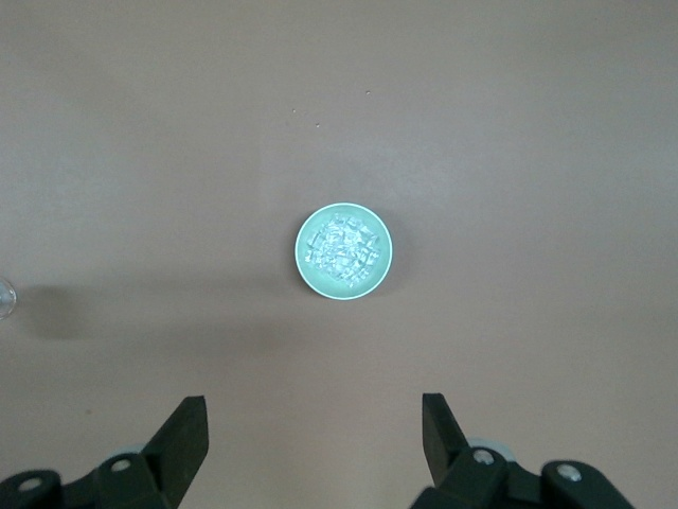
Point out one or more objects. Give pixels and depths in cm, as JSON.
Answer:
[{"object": "bowl", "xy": [343, 252], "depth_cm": 59.7}]

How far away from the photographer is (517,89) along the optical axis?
60.4 cm

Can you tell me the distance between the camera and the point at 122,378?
625 mm

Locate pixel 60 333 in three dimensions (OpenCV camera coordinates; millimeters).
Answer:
(-425, 117, 615)

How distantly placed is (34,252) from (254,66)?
1.396 ft

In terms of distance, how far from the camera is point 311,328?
629 mm

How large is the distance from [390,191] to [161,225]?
1.126 ft

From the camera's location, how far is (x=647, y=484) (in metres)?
0.680

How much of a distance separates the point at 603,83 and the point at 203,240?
0.642 meters

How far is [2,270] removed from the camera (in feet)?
1.976

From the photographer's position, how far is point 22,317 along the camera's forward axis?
2.002 feet

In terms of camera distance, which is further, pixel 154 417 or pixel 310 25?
pixel 154 417

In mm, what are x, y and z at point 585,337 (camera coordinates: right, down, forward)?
(389, 130, 649)

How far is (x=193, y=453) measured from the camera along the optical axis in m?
0.137

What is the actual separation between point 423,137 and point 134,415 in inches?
24.16

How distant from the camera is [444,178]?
614 mm
